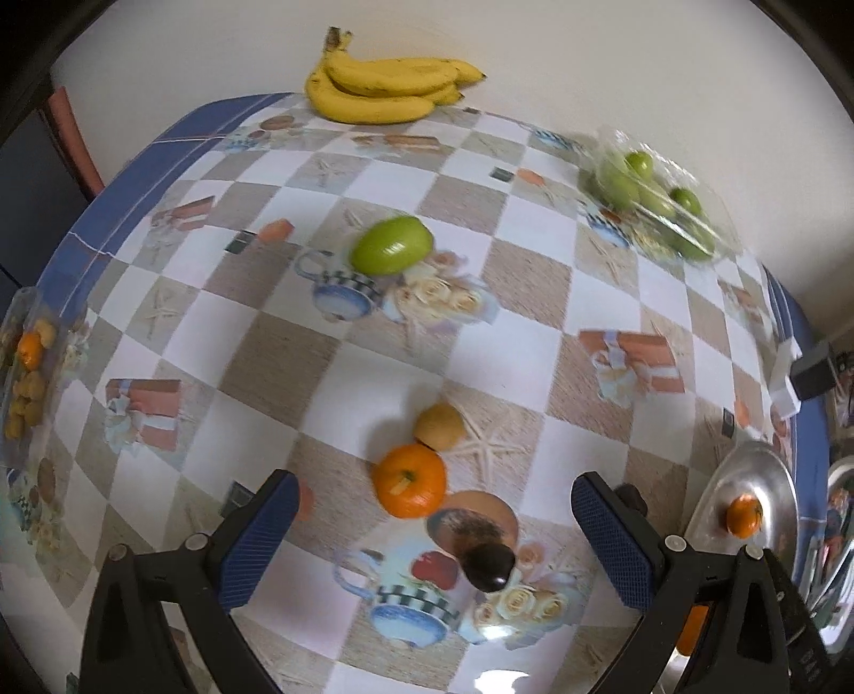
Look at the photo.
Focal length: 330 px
Measured across, the small yellow-brown fruit comes to 26 millimeters.
The image puts the dark plum at a depth of 141 millimeters.
Between the green apple and the small yellow-brown fruit, the nearer to the camera turns out to be the small yellow-brown fruit.
